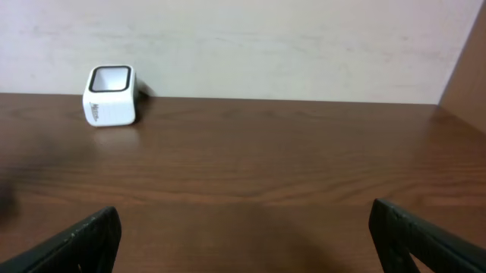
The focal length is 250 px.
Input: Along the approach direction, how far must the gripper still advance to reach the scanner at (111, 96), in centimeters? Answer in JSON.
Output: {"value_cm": 36.7}
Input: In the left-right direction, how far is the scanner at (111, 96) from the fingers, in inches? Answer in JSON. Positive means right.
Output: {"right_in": -9.5}
